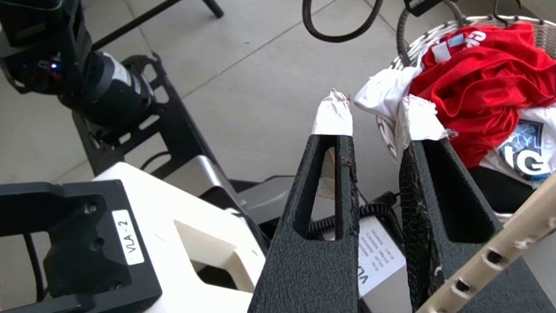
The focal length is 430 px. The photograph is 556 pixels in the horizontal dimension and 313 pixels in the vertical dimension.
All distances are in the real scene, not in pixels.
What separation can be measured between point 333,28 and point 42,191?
1.021 m

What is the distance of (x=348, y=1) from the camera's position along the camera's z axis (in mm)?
1204

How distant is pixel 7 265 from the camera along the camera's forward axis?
1.319 m

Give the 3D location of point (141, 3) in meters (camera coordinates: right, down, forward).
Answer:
(-0.453, -0.516, 1.498)

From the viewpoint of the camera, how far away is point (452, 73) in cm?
52.7

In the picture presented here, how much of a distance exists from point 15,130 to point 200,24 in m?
0.671

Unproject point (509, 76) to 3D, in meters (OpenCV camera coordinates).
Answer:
(0.295, -0.101, 0.512)

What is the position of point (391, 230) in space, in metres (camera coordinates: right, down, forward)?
(0.195, 0.126, 0.726)

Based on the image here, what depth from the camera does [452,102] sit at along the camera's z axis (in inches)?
21.46

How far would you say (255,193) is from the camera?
0.812 metres

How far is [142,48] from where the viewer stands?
142.3 cm

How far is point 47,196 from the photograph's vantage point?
0.292 metres

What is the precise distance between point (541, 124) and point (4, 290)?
4.485ft

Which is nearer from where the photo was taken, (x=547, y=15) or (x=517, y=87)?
(x=517, y=87)

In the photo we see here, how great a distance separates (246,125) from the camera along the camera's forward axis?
116.9 cm

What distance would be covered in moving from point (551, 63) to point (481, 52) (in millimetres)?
129

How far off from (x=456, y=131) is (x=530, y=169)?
11.8 centimetres

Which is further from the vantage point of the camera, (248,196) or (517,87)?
(248,196)

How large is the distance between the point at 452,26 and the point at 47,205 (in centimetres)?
64.5

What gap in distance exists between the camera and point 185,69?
1321 mm
